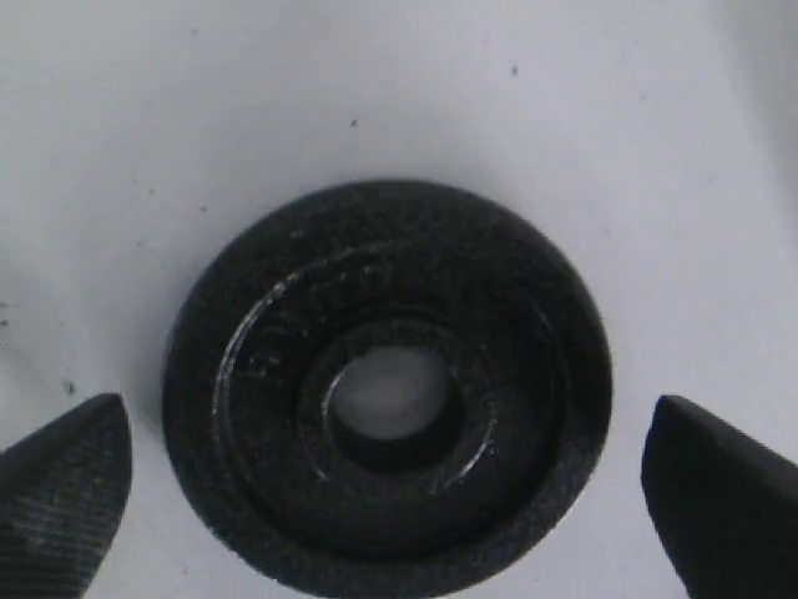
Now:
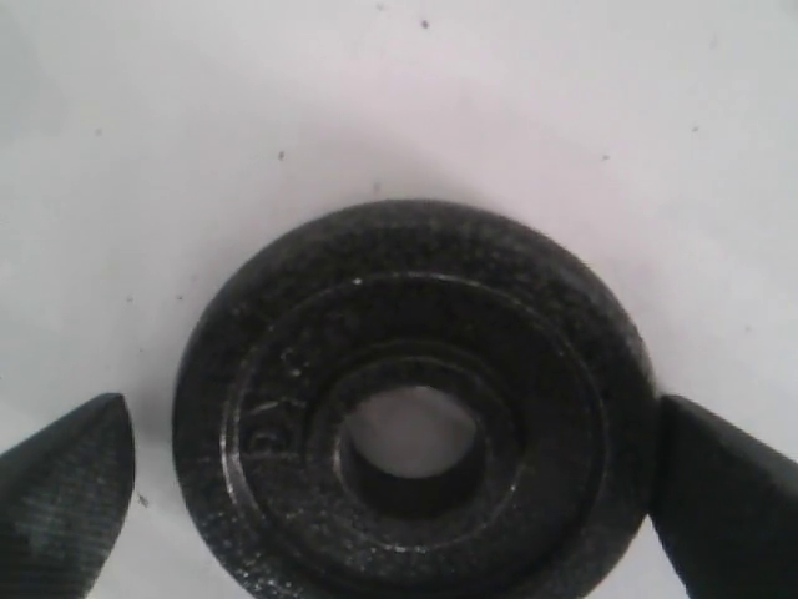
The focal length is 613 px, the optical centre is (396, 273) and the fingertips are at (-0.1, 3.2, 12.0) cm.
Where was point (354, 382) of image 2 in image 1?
[346, 343]
